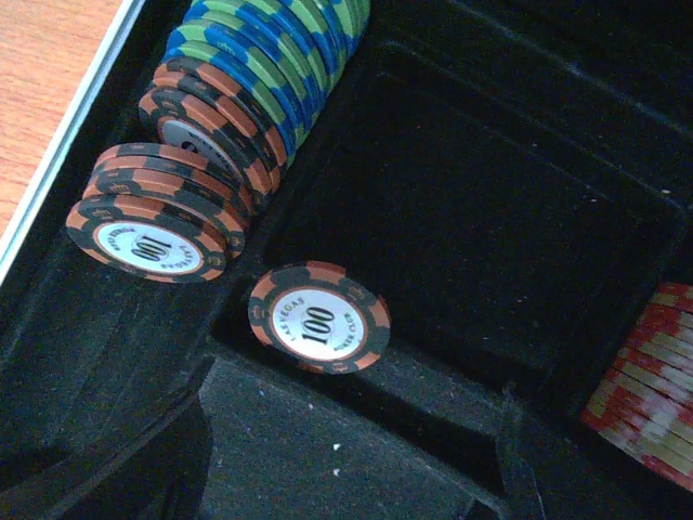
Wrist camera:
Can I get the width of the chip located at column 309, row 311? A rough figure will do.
4 centimeters
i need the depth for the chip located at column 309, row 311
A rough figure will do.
11 centimeters
